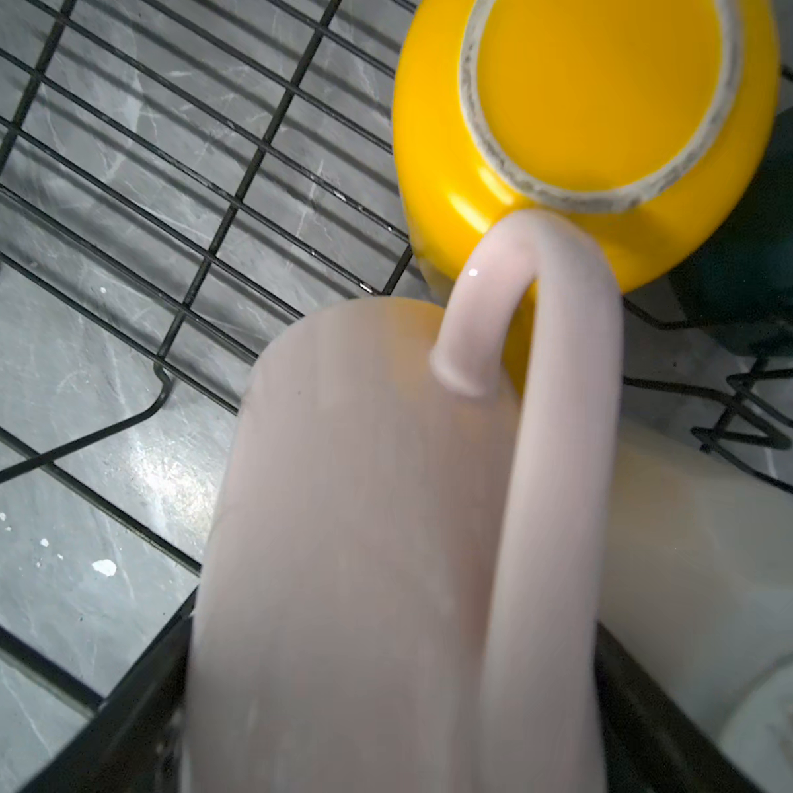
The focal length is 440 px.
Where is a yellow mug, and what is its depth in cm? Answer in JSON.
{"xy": [585, 108], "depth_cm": 8.5}
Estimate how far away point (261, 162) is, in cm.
21.1
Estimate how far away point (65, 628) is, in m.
0.243
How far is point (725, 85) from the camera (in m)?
0.081
